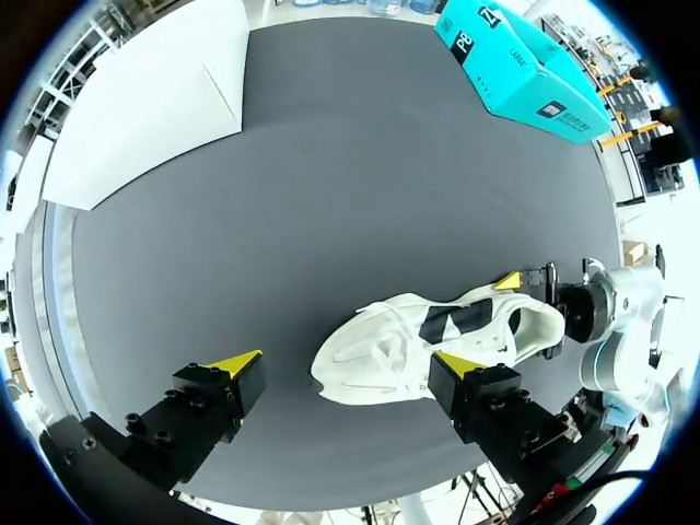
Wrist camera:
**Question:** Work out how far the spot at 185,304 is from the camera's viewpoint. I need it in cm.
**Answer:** 24.5 cm.

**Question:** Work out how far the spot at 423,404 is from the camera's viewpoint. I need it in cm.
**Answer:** 27.3 cm.

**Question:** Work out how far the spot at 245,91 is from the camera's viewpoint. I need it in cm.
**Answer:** 24.7 cm.

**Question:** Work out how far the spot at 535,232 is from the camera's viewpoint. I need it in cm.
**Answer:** 28.9 cm.

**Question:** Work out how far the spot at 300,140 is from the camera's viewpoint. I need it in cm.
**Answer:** 25.6 cm.

